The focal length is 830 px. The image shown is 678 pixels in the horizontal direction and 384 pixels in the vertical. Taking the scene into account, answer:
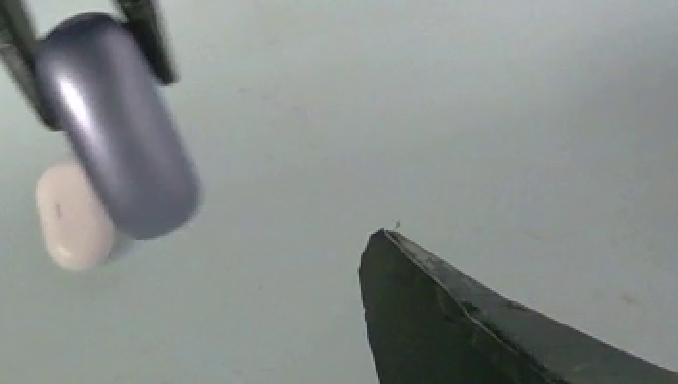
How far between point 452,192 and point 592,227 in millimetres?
79

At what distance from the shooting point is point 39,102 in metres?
0.208

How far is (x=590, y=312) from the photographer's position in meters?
0.491

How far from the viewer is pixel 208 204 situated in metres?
0.490

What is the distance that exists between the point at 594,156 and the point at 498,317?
43.4 cm

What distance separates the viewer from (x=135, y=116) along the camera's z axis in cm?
20.1

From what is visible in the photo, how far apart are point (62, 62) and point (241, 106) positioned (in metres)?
0.316

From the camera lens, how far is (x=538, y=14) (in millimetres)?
553

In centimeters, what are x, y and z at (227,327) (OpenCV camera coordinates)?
(-6.3, 7.6, 46.8)

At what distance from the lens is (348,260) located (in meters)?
0.487

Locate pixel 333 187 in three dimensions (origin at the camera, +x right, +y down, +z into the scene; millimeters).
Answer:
(-5, -3, 501)

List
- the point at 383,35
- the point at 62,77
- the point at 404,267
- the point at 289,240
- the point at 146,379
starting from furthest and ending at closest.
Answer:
1. the point at 383,35
2. the point at 289,240
3. the point at 146,379
4. the point at 62,77
5. the point at 404,267

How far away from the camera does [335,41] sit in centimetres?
53.4

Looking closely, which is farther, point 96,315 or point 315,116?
point 315,116

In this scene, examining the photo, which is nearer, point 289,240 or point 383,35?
point 289,240

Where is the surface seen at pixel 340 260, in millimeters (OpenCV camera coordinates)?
(-1, 39, 487)

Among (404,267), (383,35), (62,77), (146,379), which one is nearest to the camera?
(404,267)

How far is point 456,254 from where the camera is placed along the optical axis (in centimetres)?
49.5

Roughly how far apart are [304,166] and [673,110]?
0.221m

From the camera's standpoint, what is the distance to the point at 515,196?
51.0 cm

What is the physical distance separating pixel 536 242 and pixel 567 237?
18 mm

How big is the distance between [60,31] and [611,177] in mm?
390
